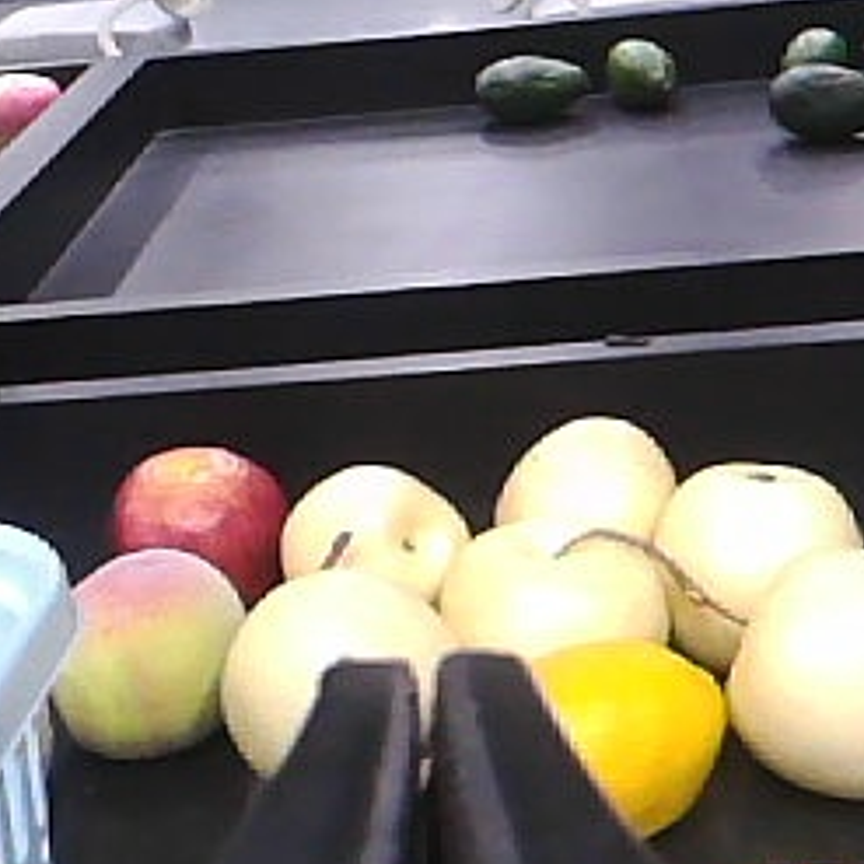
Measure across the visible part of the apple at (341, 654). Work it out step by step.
Real size ≈ 8.0 cm
Opposite edges: (220, 698), (441, 619)
Apparent size = √((441 − 220)² + (698 − 619)²) = 235 px
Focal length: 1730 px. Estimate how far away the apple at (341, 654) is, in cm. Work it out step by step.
Distance = focal length × real size / apparent size = 1730 × 8.0 / 235 = 58.9 cm
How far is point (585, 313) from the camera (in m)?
0.899
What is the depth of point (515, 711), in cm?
10.7
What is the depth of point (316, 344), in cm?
91.2
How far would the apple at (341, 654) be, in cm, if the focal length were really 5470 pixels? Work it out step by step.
Distance = focal length × real size / apparent size = 5470 × 8.0 / 235 = 186.2 cm
